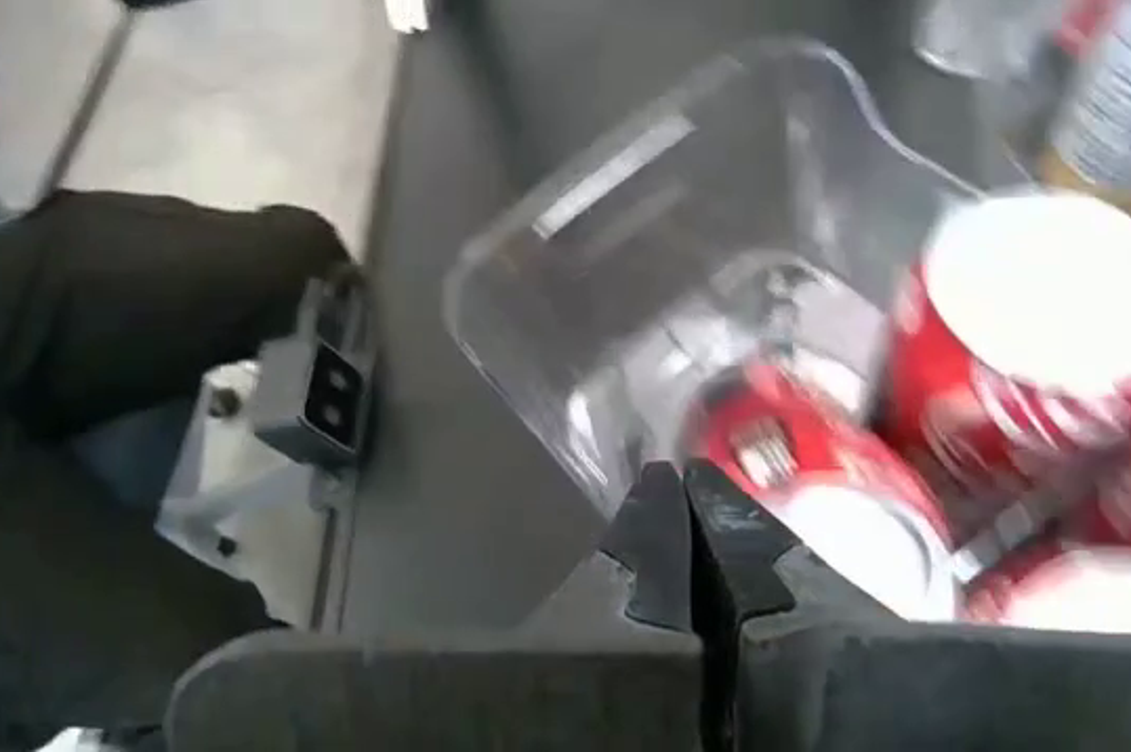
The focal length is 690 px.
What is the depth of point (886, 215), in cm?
33.6
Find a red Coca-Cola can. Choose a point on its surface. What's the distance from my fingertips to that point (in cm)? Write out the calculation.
Where the fingertips would meet: pixel (664, 495), depth ≈ 10.9 cm
Red Coca-Cola can: pixel (1045, 311), depth ≈ 15.9 cm
Ahead = object depth − fingertip depth = 15.9 − 10.9 = 5.0 cm
Right of the fingertips ≈ 9.4 cm
Down from the fingertips ≈ -3.4 cm
Distance = √(ahead² + right² + down²) = √(5.0² + 9.4² + (-3.4)²) = 11.2 cm
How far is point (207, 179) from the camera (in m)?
1.821
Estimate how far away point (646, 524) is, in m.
0.082
